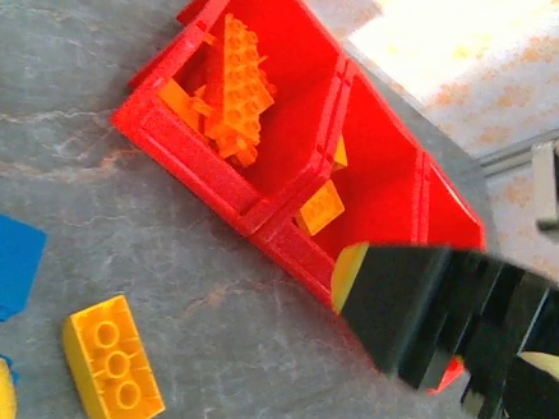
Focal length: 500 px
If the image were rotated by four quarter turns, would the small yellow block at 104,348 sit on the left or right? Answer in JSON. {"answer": "left"}
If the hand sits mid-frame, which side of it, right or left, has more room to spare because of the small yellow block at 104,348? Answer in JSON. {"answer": "right"}
